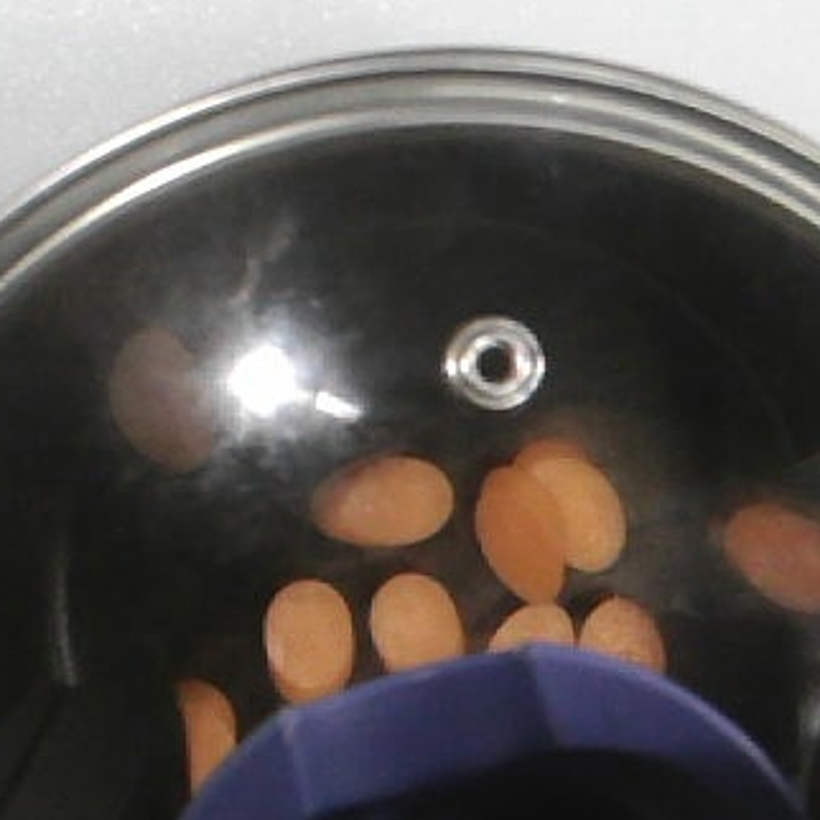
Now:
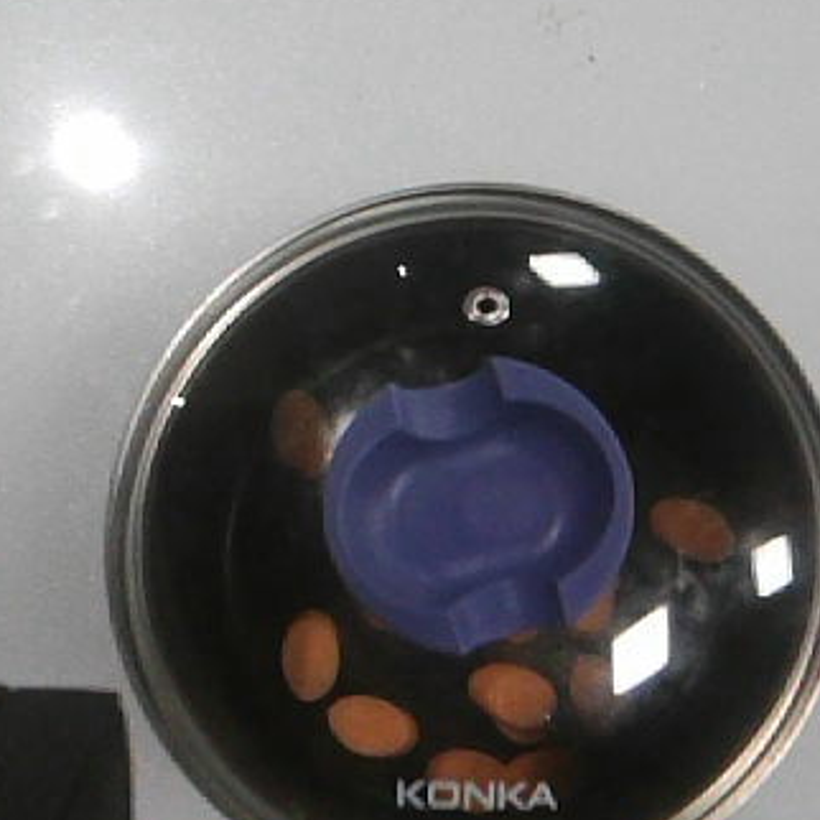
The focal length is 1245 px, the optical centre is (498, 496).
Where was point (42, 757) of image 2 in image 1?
on the gripper
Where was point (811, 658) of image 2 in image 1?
out of view
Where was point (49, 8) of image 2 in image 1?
out of view
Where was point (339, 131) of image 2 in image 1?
out of view
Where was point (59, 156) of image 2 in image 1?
out of view
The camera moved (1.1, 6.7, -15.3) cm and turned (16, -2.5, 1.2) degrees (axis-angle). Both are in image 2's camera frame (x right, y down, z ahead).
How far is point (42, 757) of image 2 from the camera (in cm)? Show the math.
In image 1: it moves with the camera, so can't triangulate
Depth by eye ~ 9.5 cm
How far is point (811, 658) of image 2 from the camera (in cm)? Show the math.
In image 1: out of view, so can't triangulate
Depth by eye ~ 29.3 cm
